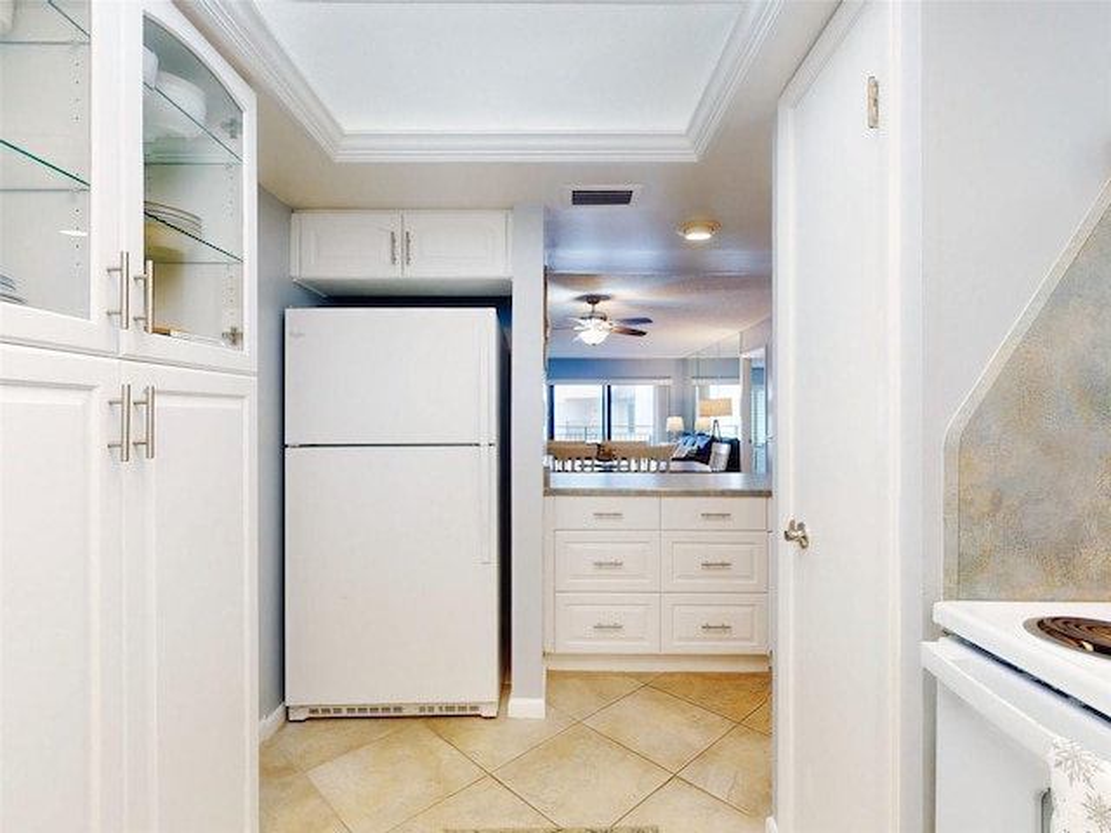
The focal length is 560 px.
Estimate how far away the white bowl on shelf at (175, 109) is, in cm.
126.6
